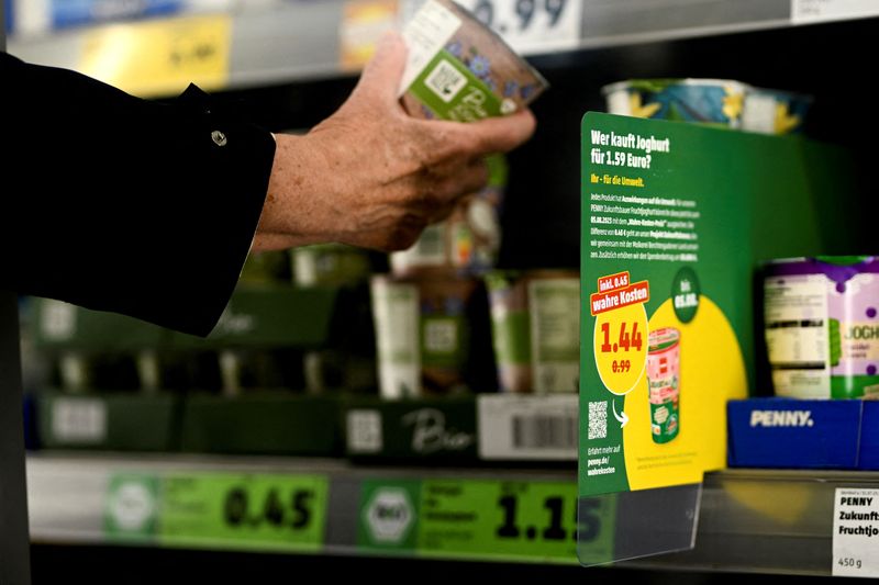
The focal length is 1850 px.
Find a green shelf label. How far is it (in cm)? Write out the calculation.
Location: (482, 519)
Edge pixels: (359, 515), (612, 526)
Span in the image = √((612 − 359)² + (526 − 515)²) = 253 px
True span ≈ 17.5 cm
Depth = focal length × true span / span in the image = 1850 × 17.5 / 253 = 128.0 cm
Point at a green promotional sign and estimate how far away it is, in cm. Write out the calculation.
Location: (681, 284)
Edge pixels: (622, 488), (724, 130)
Span in the image = √((724 − 622)² + (488 − 130)²) = 372 px
True span ≈ 21.8 cm
Depth = focal length × true span / span in the image = 1850 × 21.8 / 372 = 108.4 cm
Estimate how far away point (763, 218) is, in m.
1.150
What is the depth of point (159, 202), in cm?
103.9
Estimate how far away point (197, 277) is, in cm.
106.0
